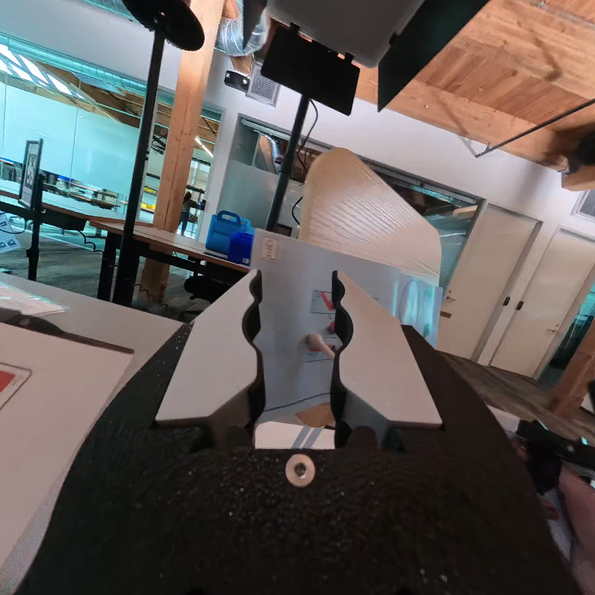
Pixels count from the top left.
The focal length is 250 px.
[request] The small cream knob @ (317, 340) vs the point at (165, 416): how much deeper into the scene is the first?
[reply] 4.5 inches
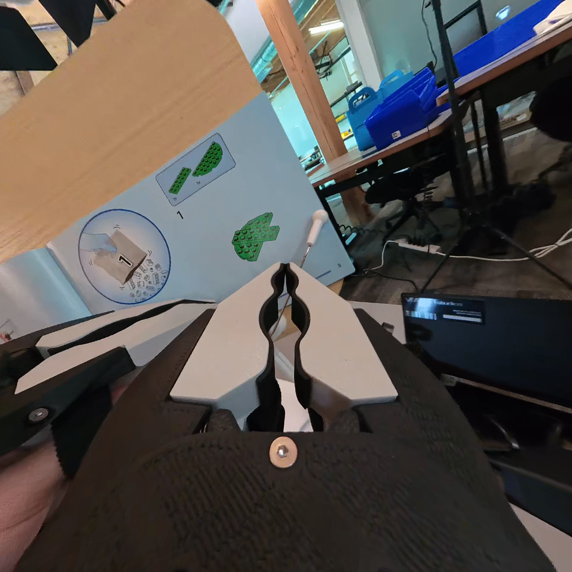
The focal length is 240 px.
[request] The black screen @ (495, 340) vs the point at (94, 201): how much deeper into the scene is the first?
[reply] 2.2 inches
